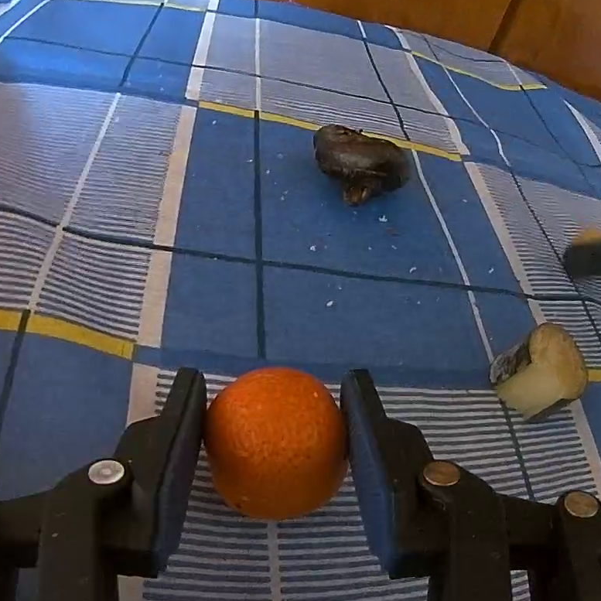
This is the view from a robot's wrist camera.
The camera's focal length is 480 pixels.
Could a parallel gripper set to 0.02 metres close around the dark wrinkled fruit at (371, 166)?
No.
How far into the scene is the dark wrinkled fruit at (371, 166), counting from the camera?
0.206 metres.
